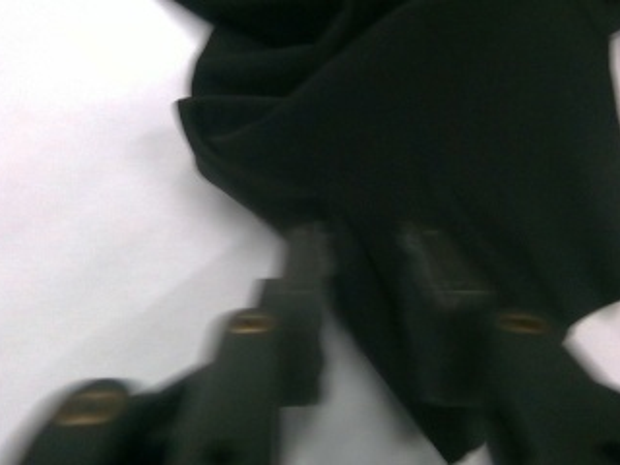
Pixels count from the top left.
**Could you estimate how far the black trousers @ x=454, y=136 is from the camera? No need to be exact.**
0.13 m

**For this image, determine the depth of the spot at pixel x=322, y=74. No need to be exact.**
0.12 m

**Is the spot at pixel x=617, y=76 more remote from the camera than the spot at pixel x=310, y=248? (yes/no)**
yes

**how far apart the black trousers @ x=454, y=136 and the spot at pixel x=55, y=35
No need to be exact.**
0.13 m

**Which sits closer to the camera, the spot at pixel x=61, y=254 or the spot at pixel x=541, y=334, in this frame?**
the spot at pixel x=541, y=334

